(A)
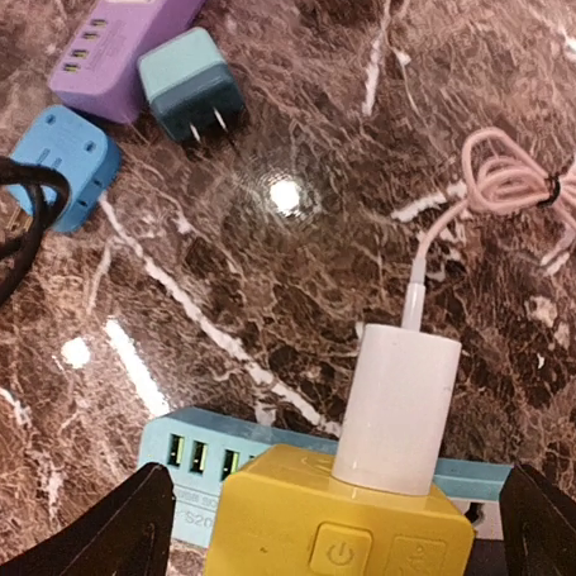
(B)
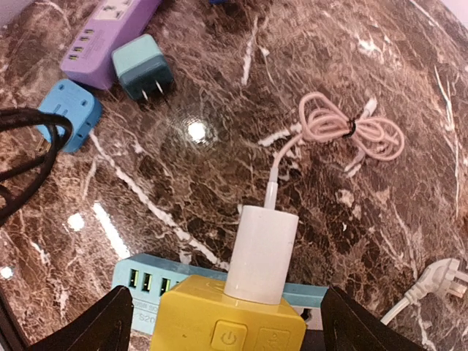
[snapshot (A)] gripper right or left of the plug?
right
